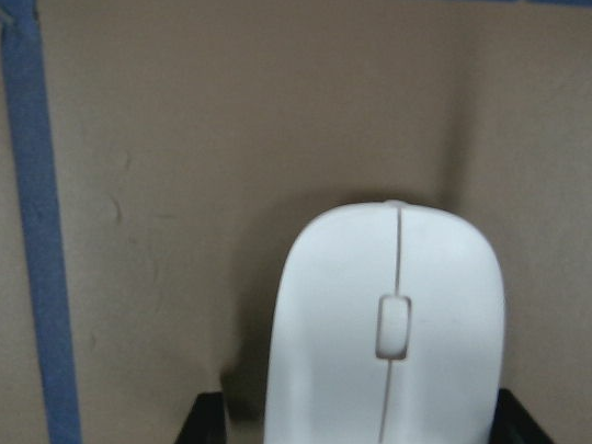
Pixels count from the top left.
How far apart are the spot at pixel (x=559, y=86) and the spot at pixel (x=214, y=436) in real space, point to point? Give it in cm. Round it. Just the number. 13
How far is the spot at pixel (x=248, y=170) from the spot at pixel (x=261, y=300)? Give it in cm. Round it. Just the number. 4
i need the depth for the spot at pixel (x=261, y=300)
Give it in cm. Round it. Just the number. 14
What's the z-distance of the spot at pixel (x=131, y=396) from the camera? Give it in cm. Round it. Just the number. 15
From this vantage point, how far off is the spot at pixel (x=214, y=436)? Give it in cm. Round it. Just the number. 14
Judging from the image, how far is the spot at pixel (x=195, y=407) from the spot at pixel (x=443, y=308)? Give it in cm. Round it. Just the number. 7
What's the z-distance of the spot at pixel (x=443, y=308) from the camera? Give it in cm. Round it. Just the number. 12
